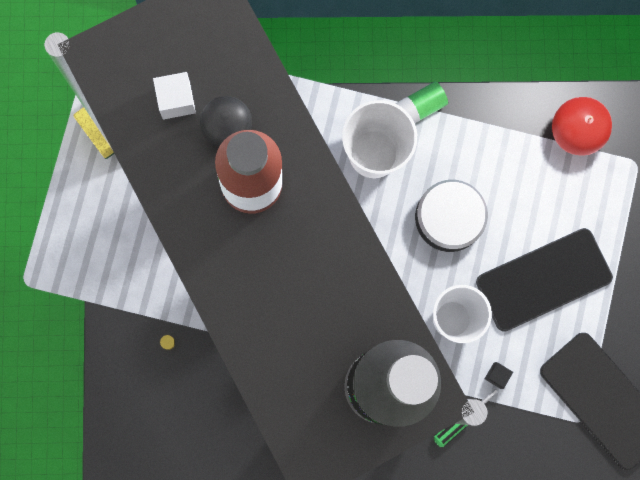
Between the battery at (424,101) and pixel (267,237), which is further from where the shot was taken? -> The battery at (424,101).
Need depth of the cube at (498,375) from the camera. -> The cube at (498,375) sits about 1.33 m away.
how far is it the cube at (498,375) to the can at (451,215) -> 0.20 m
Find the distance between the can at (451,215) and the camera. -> It's 1.34 m away.
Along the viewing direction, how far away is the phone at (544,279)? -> 1.36 m, roughly.
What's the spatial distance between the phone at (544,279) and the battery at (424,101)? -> 0.26 m
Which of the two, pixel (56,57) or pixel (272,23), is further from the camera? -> Pixel (272,23), it's more distant.
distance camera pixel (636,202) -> I'd estimate 1.39 m.
